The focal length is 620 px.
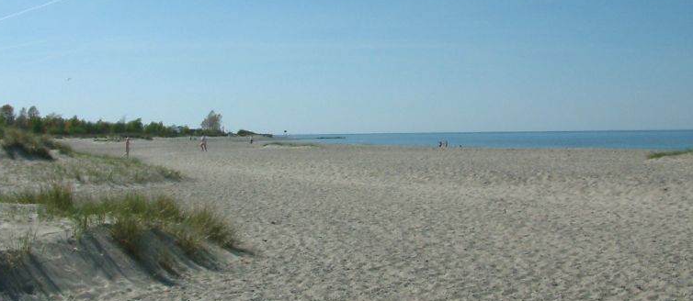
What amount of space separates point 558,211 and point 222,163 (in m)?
17.9

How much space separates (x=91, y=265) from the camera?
6203mm

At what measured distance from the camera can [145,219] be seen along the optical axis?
7425mm

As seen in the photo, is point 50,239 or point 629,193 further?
point 629,193

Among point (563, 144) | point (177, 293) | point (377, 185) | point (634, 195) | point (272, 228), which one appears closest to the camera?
point (177, 293)

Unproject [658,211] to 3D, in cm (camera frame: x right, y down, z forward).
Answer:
(622, 122, 1255)

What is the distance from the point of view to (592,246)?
8.84 meters

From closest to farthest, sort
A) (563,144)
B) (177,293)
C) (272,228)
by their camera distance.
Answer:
(177,293), (272,228), (563,144)

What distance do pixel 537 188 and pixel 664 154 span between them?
11546 millimetres

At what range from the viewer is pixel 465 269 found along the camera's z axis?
7304 millimetres

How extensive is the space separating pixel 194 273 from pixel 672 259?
231 inches

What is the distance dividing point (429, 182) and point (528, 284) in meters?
12.3

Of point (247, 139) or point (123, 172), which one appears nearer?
point (123, 172)

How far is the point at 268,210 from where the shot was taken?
12022 mm

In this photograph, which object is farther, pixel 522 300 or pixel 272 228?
pixel 272 228

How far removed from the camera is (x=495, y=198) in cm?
1456

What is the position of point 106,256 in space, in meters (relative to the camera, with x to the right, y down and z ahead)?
(-2.50, 1.11, 6.44)

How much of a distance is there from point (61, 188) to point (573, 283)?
726 cm

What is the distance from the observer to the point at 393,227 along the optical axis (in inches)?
410

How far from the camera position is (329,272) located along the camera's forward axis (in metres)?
7.09

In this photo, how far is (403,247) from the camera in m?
8.65

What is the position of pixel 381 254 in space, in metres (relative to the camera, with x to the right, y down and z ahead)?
(0.46, 1.36, 8.12)

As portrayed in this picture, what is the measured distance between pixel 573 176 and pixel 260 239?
12153 mm
